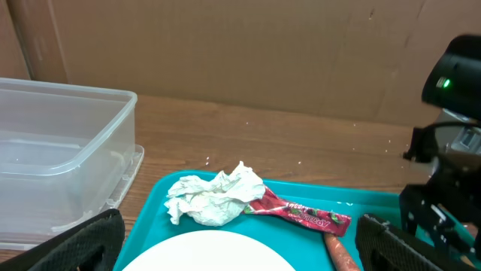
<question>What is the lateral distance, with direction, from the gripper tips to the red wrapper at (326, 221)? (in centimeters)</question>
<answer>10.0 centimeters right.</answer>
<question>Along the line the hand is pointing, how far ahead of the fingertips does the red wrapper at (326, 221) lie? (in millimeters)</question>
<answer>141 millimeters.</answer>
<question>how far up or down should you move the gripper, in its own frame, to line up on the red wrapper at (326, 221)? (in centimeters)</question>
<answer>14.2 centimeters down.</answer>
